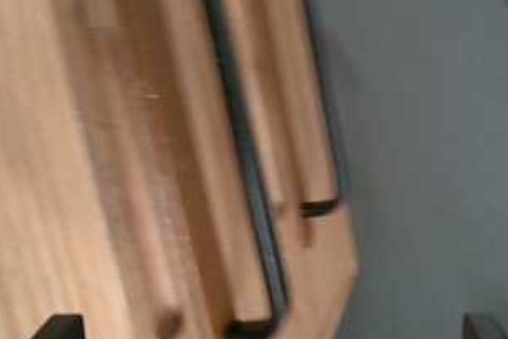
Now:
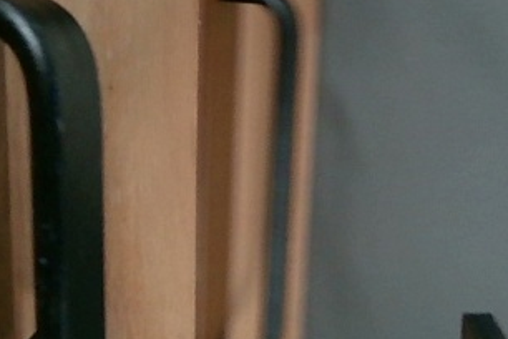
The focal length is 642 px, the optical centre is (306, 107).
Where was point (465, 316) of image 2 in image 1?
on the gripper
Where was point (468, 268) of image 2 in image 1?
[454, 127]
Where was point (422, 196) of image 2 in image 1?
[409, 86]
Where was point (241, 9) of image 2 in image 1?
out of view
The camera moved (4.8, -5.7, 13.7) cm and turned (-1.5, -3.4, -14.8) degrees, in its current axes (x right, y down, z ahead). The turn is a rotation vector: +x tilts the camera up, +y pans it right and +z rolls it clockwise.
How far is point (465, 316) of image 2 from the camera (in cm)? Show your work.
In image 1: it moves with the camera, so can't triangulate
Depth by eye ≈ 13.5 cm
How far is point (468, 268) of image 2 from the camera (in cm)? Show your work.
In image 1: (454, 127)
Lens distortion: small
With the camera's turn undone = (454, 127) rotated by (1.5, 3.4, 14.8) degrees = (486, 153)
Disparity in y = 153 - 268 = -115 px
Pixels from centre = 153 - 107 = 46 px
Depth = (focal length × move down - pixels from centre × move ahead) / disparity = (642 × (-5.7) - 46 × 13.7) / (-115) = (-3659.4 - 630.2) / (-115) = -4289.6 / (-115) = 37.3 cm
